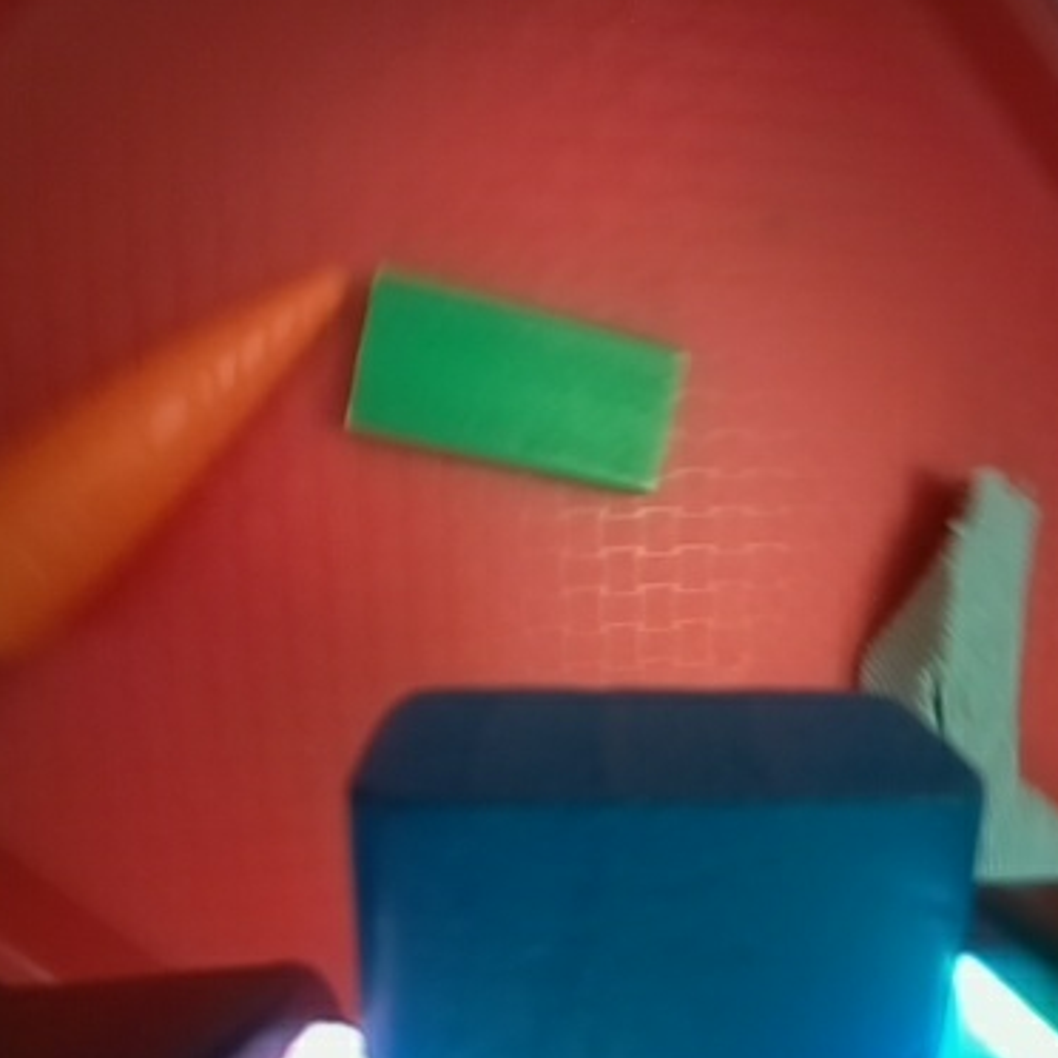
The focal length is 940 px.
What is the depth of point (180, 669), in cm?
17.4
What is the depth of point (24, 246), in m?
0.152
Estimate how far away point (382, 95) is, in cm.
16.0
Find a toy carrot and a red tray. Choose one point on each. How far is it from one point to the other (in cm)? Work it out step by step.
Toy carrot: at (38, 530), depth ≈ 15.0 cm
Red tray: at (866, 180), depth ≈ 18.3 cm
Difference across the image ≈ 16.2 cm
Depth difference = 18.3 − 15.0 = 3.3 cm
Straight-line distance = √(difference across the image² + depth difference²) = √(16.2² + 3.3²) = 16.5 cm
